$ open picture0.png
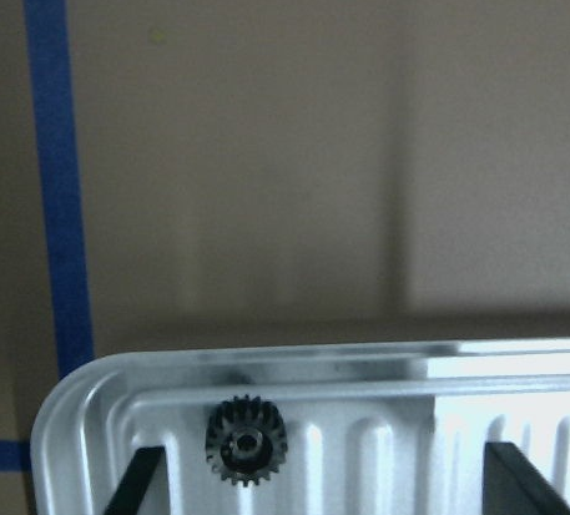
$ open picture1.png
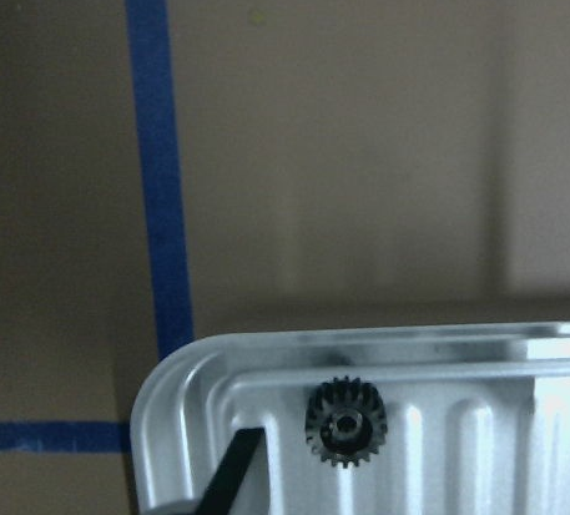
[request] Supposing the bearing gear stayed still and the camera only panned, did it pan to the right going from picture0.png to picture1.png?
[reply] no
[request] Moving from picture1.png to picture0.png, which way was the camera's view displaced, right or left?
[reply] right
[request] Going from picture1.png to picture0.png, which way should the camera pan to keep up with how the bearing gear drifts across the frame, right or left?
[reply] left
